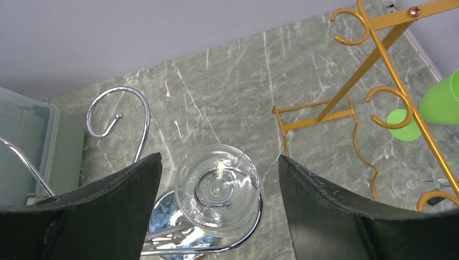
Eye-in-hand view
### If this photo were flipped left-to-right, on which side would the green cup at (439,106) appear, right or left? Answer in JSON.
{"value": "left"}

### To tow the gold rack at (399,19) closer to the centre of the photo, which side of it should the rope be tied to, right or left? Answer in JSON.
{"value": "left"}

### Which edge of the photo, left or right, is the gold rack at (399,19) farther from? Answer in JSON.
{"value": "left"}

